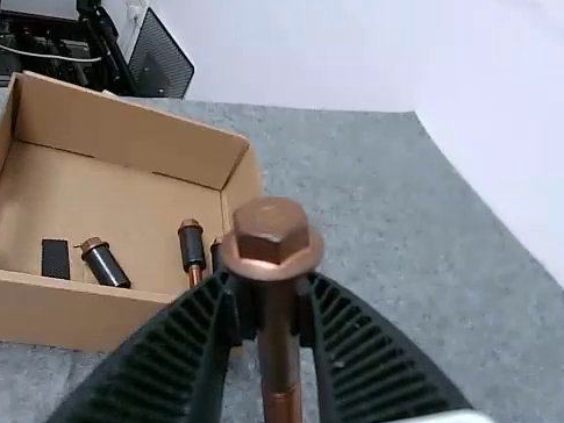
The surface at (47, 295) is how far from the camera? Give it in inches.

Depth: 12.3 inches.

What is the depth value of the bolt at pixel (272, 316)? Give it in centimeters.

12.3 centimeters or so.

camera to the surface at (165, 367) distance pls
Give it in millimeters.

Looks like 95 millimeters.

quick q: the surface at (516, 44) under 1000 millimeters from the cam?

yes

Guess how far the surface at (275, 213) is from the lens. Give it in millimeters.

That's 119 millimeters.

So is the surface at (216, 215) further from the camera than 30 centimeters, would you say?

yes

